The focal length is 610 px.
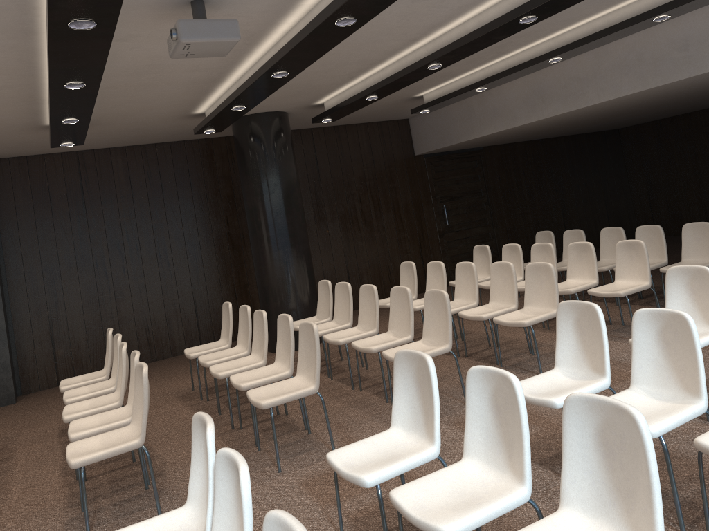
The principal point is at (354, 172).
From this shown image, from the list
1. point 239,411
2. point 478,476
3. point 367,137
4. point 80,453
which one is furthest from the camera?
point 367,137

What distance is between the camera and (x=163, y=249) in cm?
896

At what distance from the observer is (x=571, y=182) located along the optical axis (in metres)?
12.8

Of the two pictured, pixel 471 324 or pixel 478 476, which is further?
pixel 471 324

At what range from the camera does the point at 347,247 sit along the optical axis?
10.3 metres

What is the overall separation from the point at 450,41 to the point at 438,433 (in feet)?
11.8

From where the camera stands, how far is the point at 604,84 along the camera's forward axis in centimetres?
728

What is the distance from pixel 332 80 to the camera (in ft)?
22.4

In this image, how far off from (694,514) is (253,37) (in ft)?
13.4

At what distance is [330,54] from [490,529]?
4.02 m

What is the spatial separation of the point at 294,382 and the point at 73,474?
192 cm

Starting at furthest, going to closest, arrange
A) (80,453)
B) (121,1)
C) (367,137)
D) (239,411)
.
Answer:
(367,137) → (239,411) → (80,453) → (121,1)

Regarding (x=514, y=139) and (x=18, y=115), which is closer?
(x=18, y=115)

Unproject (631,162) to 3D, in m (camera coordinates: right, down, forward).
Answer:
(6.11, -0.20, 13.41)

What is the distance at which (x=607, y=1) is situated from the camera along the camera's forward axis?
545 centimetres

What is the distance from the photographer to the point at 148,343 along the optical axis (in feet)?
28.5

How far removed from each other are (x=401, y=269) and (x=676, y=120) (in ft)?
25.3

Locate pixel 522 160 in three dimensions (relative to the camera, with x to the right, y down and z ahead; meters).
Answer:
(3.39, -0.23, 12.24)

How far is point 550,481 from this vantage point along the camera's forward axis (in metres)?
3.41

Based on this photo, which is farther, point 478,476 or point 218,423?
point 218,423

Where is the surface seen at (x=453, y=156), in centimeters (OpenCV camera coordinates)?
(188, -29, 1149)

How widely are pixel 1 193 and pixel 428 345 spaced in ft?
20.5

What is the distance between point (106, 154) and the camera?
28.8 ft
